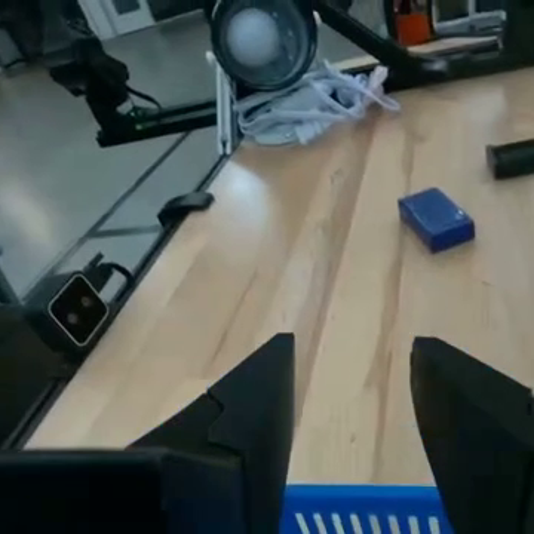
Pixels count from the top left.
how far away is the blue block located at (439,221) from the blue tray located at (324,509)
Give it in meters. Approximately 0.236 meters.
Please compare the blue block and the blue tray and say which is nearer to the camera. The blue tray is in front.
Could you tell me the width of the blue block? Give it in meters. 0.038 meters, roughly.
